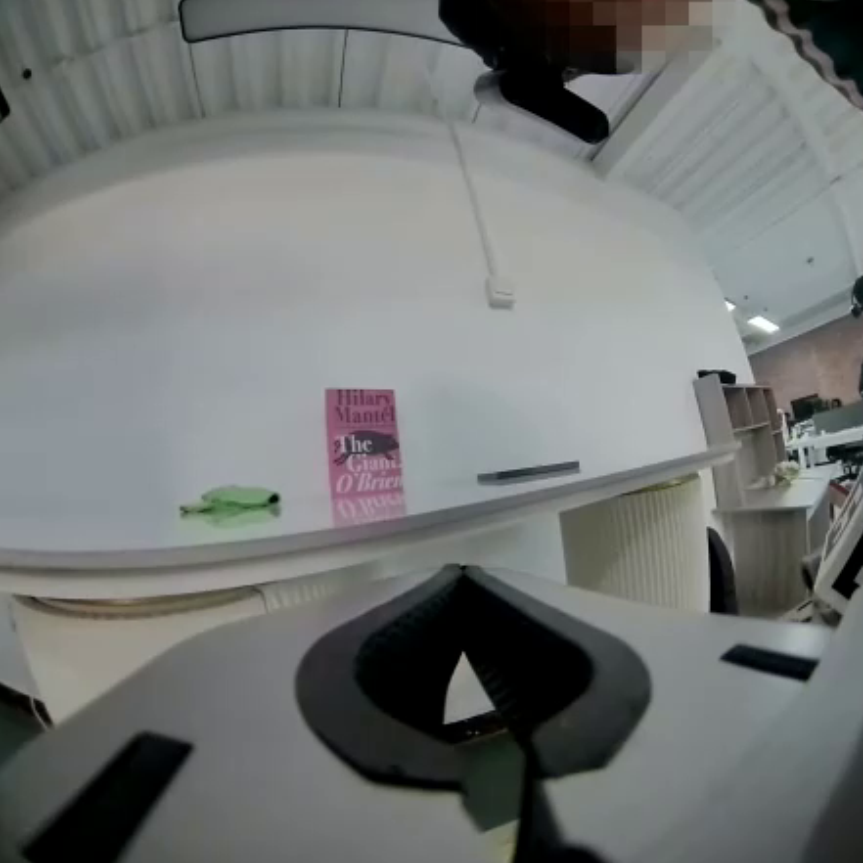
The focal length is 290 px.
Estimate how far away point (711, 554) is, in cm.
69.6
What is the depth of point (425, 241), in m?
0.880
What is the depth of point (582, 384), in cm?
92.8
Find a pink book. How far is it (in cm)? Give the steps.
Position in the image: (366, 454)
Opposite edges: (328, 457), (400, 451)
Size in the image = √((400 − 328)² + (457 − 451)²) = 72 px
Actual size ≈ 15.8 cm
Depth = focal length × actual size ÷ size in the image = 290 × 15.8 ÷ 72 = 63.6 cm
